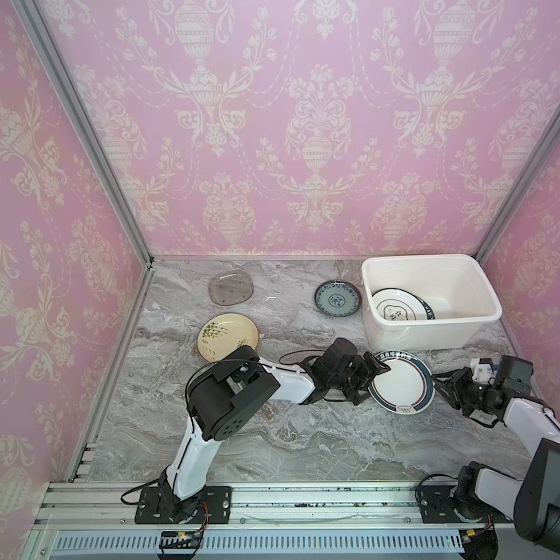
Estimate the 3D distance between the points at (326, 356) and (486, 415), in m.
0.471
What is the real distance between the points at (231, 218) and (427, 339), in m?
0.716
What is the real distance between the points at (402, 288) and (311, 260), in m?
0.336
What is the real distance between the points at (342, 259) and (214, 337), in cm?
53.0
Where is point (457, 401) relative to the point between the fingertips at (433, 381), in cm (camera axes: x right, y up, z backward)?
1.7, -2.3, 9.1
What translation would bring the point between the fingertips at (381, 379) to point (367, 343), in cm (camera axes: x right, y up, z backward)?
-1.4, 7.7, -11.1
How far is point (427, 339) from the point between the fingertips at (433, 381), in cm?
13.9
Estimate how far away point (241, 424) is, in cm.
55.2
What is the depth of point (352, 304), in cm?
110.5
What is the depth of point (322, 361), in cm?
76.4
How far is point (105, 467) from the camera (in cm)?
81.1
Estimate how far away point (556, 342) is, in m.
0.916
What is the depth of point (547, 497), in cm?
42.4
